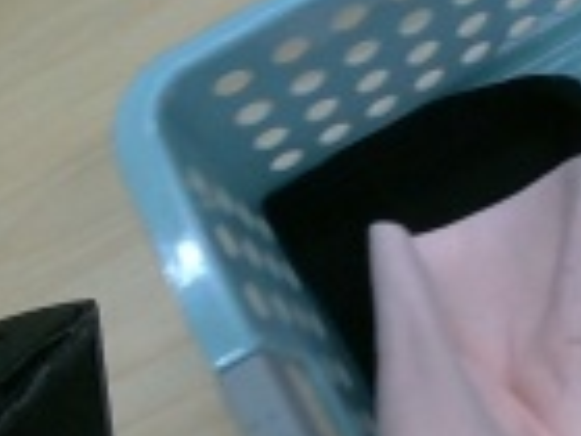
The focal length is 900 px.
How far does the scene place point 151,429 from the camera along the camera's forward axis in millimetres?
268

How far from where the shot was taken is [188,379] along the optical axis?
0.269m

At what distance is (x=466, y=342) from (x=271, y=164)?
7.1 cm

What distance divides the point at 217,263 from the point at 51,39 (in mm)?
151

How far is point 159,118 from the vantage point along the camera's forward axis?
0.199m

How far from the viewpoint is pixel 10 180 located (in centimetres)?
30.0

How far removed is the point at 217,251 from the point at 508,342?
3.52 inches

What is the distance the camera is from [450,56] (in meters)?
0.243

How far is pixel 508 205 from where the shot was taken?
0.247 metres

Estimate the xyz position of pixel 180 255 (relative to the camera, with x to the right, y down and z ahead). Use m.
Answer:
(-0.021, 0.008, 0.188)

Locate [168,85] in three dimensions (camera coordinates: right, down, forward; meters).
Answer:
(-0.024, -0.027, 0.199)

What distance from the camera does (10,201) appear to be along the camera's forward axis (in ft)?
0.977

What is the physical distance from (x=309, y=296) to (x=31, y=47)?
5.09 inches

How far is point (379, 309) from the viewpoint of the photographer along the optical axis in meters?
0.220

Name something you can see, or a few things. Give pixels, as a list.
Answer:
- pink sock (512, 392)
